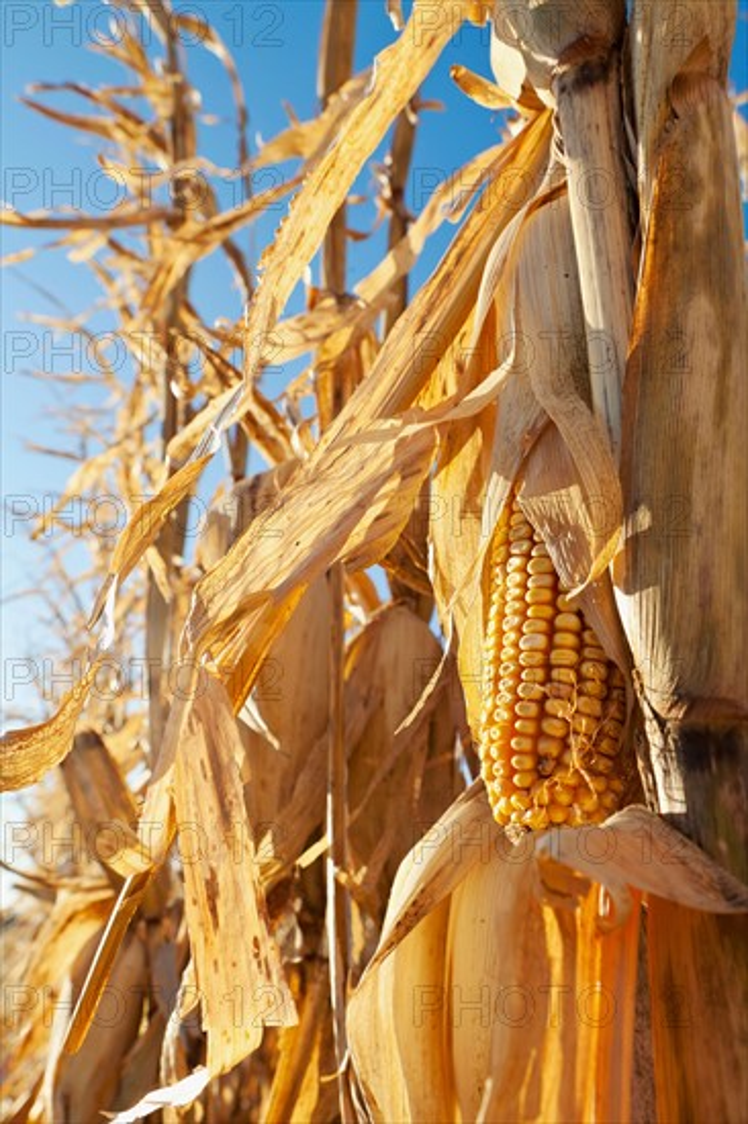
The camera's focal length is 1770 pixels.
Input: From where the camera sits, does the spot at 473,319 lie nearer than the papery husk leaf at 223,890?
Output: nope
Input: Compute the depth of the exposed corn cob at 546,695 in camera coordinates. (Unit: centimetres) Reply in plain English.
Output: The distance between the lens and the exposed corn cob at 546,695 is 61.9 cm.
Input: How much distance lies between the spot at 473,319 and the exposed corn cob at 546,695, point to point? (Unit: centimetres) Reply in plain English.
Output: Going straight from the spot at 473,319 to the exposed corn cob at 546,695 covers 18.7 cm.
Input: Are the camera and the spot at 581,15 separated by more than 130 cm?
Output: nope
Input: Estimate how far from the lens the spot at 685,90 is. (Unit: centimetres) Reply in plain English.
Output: From the lens, the spot at 685,90 is about 63.0 cm away.
